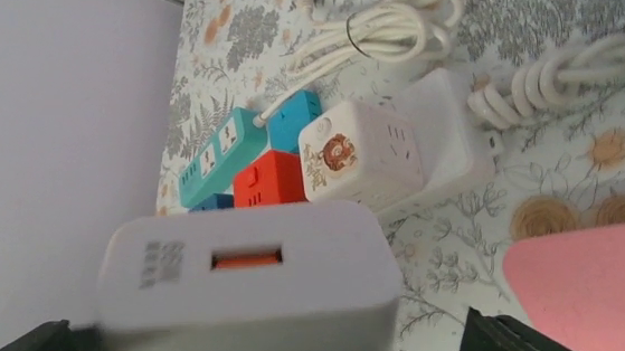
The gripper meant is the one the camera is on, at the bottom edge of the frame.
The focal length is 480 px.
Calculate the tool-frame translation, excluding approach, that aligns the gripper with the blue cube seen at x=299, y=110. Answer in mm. 15 mm right / 71 mm down
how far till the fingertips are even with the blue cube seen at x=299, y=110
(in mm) 375 mm
